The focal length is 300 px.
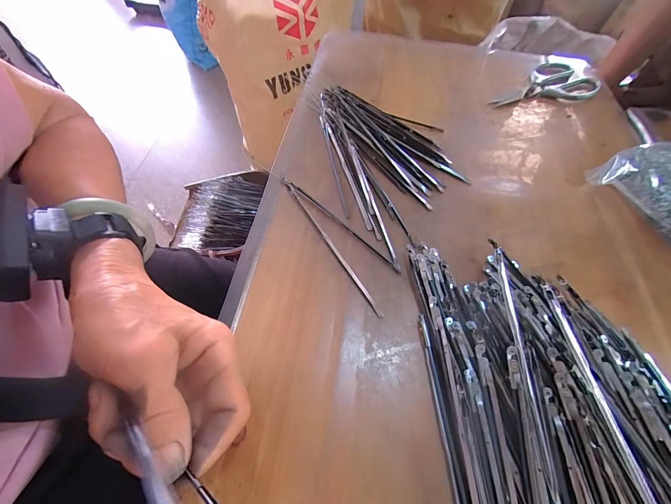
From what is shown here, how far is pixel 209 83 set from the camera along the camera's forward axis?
144.6 cm

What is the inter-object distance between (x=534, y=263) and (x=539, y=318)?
88mm

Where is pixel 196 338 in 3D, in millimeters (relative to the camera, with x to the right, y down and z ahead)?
(-78, 48, 167)

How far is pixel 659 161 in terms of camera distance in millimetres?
313

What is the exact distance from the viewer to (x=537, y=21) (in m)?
0.673

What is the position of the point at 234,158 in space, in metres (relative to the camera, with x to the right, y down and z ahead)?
(-0.401, -0.371, 1.179)

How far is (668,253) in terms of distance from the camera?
31.3 centimetres

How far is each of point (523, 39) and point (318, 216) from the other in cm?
76.6

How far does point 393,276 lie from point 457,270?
0.070 meters

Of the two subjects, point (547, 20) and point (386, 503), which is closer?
point (386, 503)

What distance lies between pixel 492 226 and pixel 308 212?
0.195m

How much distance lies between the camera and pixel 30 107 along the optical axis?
0.229 metres

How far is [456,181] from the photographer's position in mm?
352

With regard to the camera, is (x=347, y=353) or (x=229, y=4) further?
(x=229, y=4)

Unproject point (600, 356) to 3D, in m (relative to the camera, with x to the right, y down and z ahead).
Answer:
(0.192, 0.076, 0.215)

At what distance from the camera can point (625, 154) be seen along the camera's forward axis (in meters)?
0.340

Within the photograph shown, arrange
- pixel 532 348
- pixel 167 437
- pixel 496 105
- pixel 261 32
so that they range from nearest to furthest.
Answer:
pixel 167 437 < pixel 532 348 < pixel 496 105 < pixel 261 32

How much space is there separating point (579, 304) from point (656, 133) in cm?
36.9

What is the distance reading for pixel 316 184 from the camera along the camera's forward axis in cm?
33.9

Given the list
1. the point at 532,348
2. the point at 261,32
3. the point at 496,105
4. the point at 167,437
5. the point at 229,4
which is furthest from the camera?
the point at 261,32

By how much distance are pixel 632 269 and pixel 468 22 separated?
76.0 centimetres

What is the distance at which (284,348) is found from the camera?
0.784ft

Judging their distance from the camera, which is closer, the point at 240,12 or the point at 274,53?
the point at 240,12
